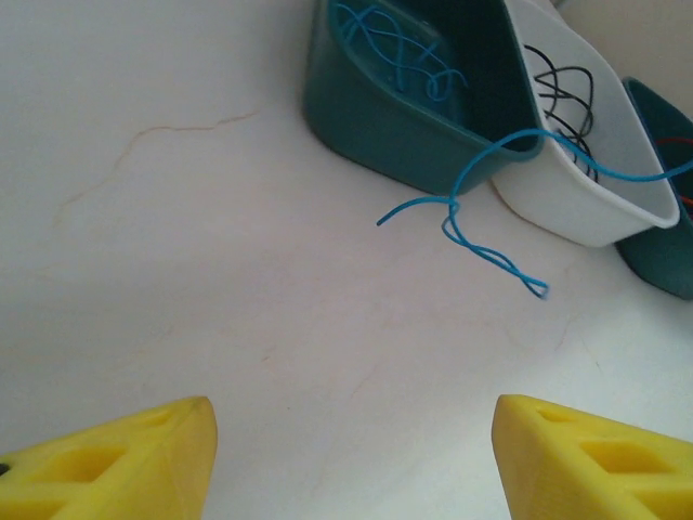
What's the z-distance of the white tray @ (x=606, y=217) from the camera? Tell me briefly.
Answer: About 320 mm from the camera.
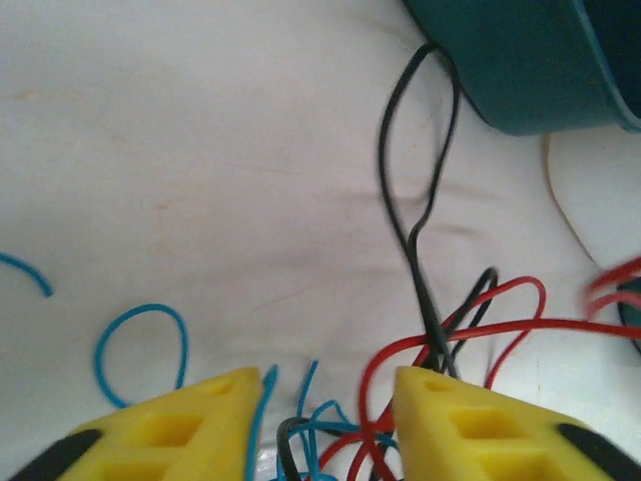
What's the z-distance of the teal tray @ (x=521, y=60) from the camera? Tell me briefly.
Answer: About 162 mm from the camera.
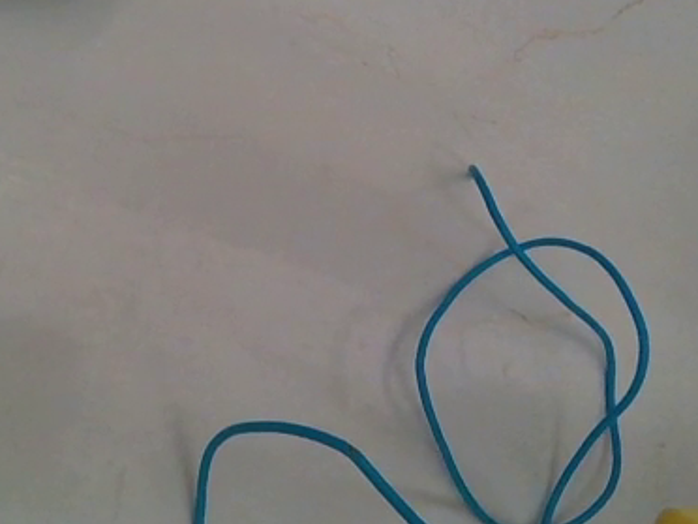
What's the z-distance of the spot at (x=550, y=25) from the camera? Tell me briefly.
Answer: About 197 mm from the camera.
